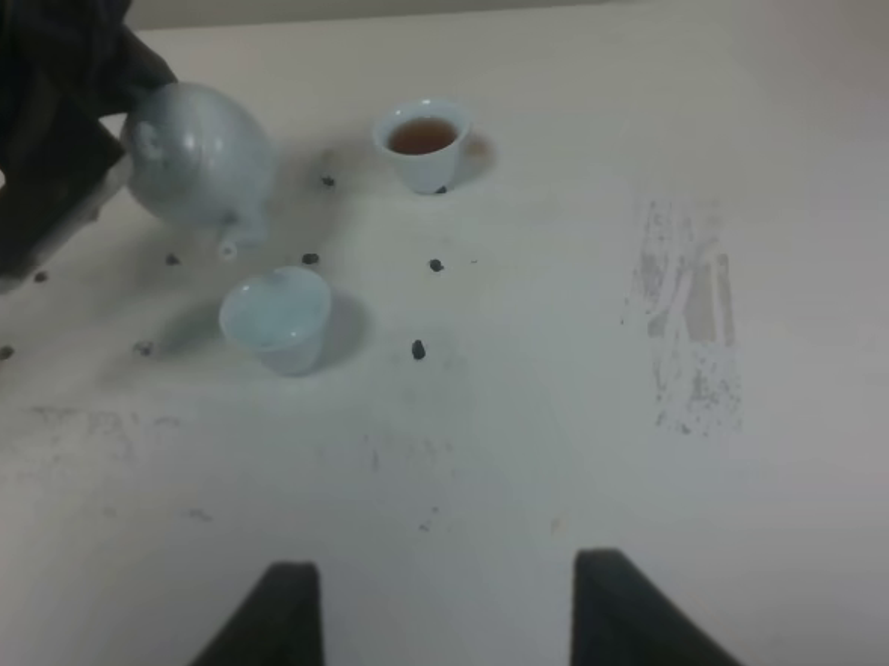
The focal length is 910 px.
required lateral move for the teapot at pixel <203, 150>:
Left.
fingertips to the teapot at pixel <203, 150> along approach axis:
31.4 cm.
